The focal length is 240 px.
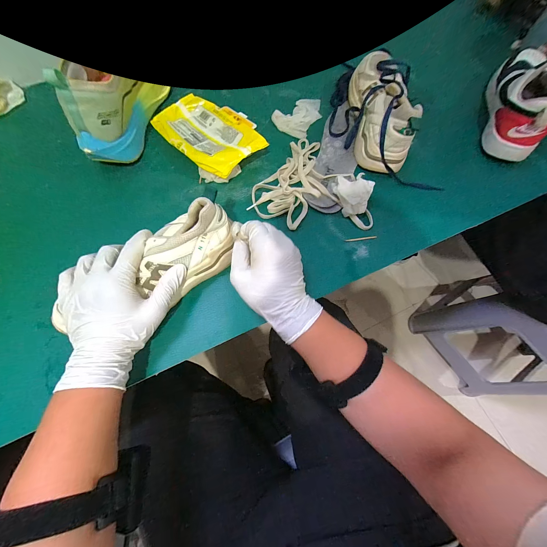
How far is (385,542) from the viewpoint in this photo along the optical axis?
300 mm

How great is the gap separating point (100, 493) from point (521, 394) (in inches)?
45.58

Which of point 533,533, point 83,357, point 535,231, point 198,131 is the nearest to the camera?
point 533,533

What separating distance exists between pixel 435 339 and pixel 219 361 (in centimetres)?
86.4

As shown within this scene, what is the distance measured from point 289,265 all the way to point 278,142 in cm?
27.5

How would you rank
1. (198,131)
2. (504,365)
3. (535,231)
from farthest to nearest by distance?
(504,365), (535,231), (198,131)

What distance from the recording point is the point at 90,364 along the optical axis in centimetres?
24.3

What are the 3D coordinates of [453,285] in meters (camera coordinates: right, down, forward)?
(0.857, 0.058, 1.145)

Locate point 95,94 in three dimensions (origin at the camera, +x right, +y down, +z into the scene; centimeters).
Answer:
(-23.0, -23.1, 31.1)

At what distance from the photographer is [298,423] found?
42.0cm

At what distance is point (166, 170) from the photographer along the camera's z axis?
407 mm

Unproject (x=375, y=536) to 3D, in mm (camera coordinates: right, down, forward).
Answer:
(131, 336, 308)

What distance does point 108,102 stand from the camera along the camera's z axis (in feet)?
1.067

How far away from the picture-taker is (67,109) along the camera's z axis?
0.309 m

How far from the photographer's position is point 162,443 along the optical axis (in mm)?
385

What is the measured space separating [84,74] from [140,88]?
7.2 centimetres

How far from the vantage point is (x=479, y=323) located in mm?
1084

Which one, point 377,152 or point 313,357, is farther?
point 377,152

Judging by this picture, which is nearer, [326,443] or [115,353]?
[115,353]

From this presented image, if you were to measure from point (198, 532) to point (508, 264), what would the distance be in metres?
0.901

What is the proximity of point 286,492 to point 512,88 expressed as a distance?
0.738 metres

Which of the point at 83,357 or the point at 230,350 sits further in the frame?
the point at 230,350

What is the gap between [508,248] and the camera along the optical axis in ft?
2.141
